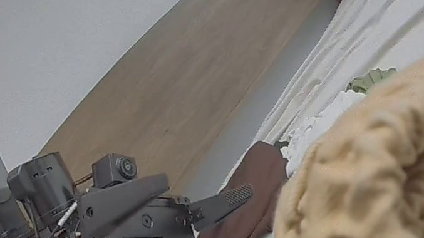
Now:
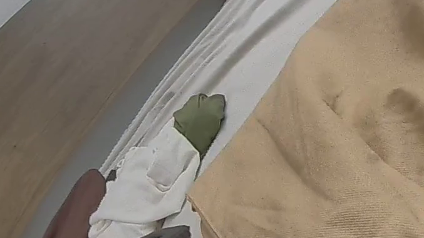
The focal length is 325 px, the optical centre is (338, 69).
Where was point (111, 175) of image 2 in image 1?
[280, 143]
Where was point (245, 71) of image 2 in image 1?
[407, 51]
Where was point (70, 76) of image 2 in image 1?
[214, 71]
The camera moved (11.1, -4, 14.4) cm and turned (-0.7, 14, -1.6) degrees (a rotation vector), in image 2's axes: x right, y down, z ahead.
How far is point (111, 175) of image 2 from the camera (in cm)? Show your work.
In image 1: (280, 143)
Lens distortion: too large to triangulate
Depth ≈ 49.9 cm
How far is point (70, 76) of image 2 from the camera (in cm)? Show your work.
In image 1: (214, 71)
Lens distortion: too large to triangulate
Depth ≈ 76.1 cm
